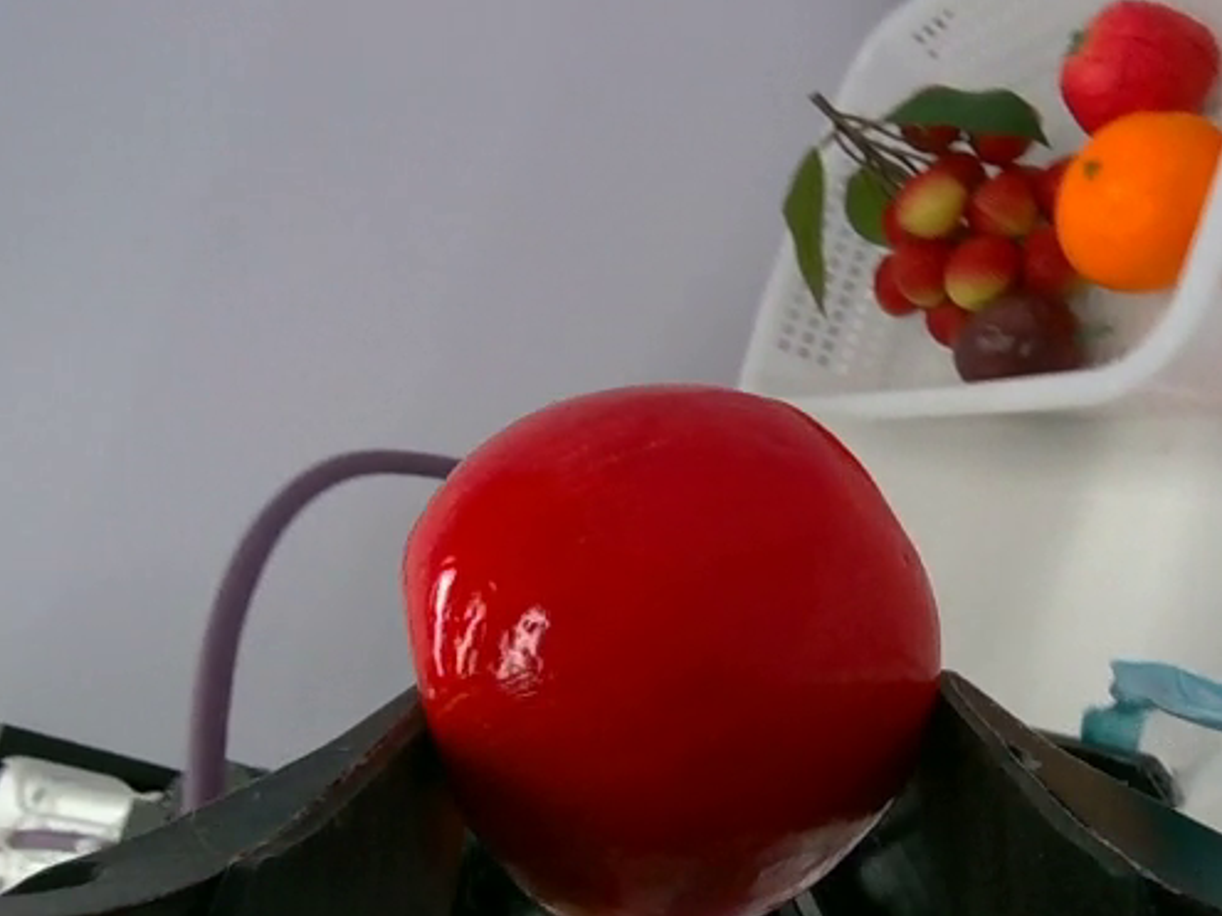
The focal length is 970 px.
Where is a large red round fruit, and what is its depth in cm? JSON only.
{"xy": [670, 611], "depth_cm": 11.0}
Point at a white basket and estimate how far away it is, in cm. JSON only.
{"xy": [1220, 341], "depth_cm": 33.5}
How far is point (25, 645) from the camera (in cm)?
63.4
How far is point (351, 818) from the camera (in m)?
0.09
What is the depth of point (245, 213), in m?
0.65
